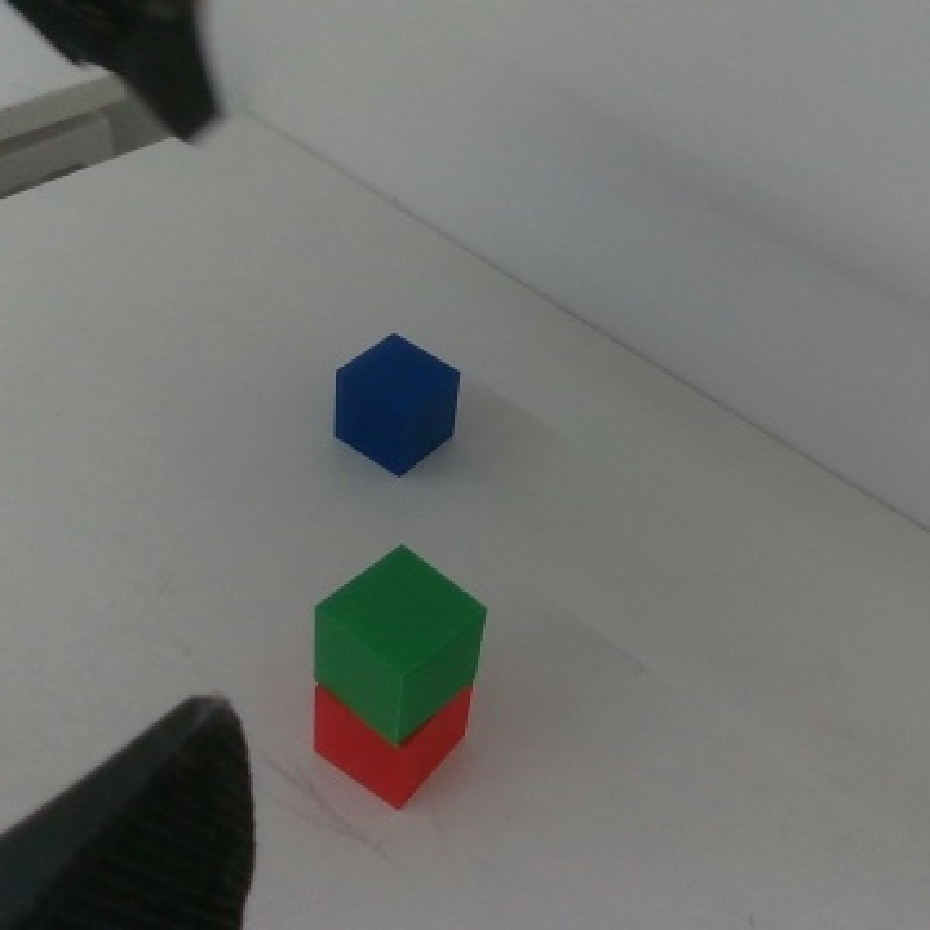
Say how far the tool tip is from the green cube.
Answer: 356 mm
